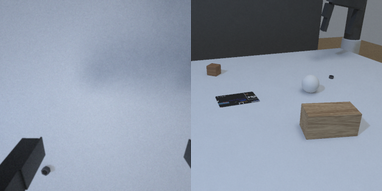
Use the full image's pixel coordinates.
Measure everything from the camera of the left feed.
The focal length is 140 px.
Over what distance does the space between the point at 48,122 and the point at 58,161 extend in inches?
2.82

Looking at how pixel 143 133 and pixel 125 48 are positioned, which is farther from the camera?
pixel 143 133

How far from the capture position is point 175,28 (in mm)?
165

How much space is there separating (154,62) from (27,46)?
0.578 ft

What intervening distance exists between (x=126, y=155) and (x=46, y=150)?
133 millimetres

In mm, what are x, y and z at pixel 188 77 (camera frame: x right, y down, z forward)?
(120, -23, 175)

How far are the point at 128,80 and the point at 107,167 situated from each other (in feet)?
0.471

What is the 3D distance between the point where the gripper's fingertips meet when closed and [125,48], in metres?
0.128

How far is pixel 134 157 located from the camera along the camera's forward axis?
0.216 meters

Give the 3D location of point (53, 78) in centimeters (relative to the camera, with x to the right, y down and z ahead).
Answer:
(-6.1, -2.4, 21.1)

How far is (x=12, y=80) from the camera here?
0.739ft

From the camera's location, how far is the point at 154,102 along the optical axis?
190 millimetres

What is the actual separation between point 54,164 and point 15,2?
0.816ft

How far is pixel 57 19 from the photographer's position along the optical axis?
0.190m

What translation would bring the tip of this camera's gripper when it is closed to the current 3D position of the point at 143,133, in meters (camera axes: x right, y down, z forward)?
(0.056, 0.018, 0.098)

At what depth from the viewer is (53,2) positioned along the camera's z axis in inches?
7.34

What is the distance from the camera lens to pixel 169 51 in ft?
0.565

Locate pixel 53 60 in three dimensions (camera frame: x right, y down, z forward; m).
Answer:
(-0.058, -0.050, 0.205)

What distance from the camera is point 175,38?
16.8 cm

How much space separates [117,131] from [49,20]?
0.181 meters

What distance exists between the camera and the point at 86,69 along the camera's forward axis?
198 mm
